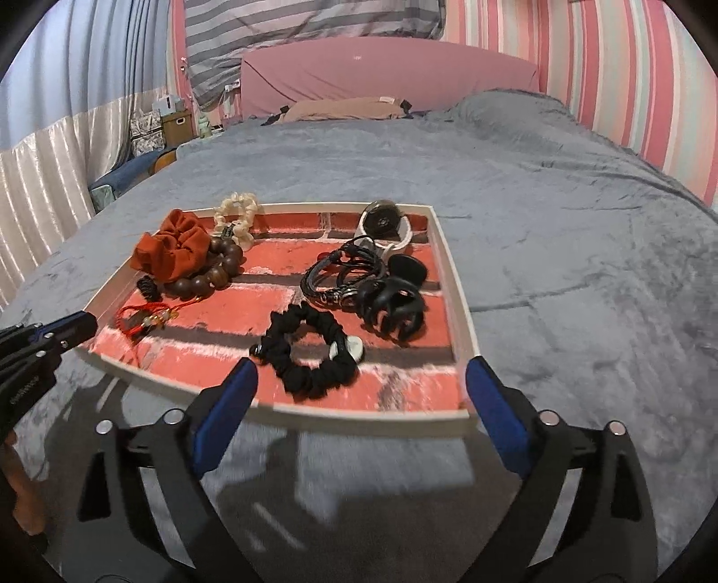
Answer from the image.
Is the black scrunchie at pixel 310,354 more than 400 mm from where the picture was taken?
no
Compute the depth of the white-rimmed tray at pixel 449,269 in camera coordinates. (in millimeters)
about 209 mm
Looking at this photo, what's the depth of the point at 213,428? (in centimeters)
about 7 cm
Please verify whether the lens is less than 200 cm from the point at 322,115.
yes
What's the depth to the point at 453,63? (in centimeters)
about 123 cm
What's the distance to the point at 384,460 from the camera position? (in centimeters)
about 13 cm
